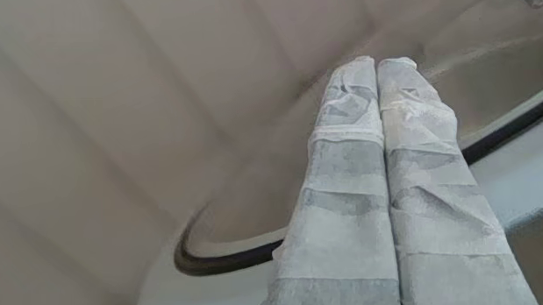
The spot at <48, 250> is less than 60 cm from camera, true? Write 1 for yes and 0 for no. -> 1
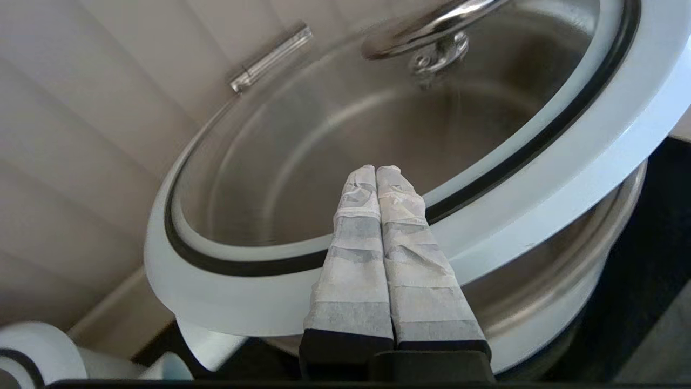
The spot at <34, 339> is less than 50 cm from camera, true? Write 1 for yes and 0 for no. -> 1
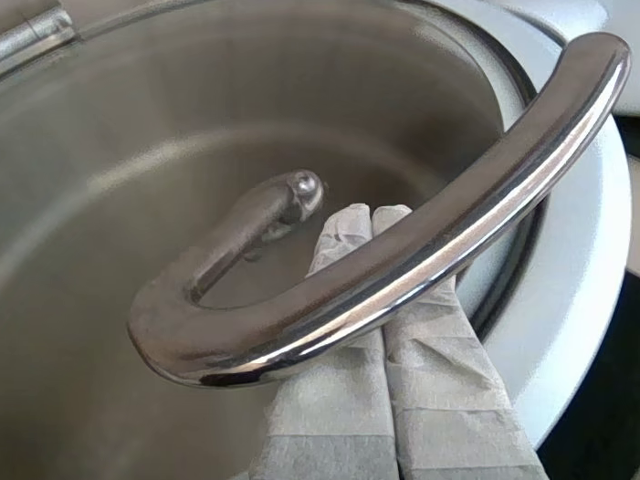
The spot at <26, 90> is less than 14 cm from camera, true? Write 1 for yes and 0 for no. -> 0
